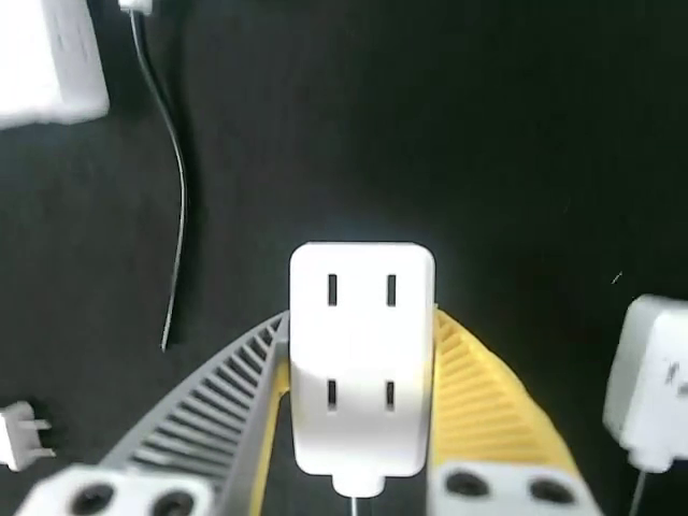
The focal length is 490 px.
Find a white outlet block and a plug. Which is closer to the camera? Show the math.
White outlet block: at (361, 364), depth: about 11.1 cm
Plug: at (22, 434), depth: about 19.5 cm
Comparison: 11.1 < 19.5
Closer: white outlet block
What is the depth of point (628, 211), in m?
0.167
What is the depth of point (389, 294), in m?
0.110
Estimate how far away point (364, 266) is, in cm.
11.1
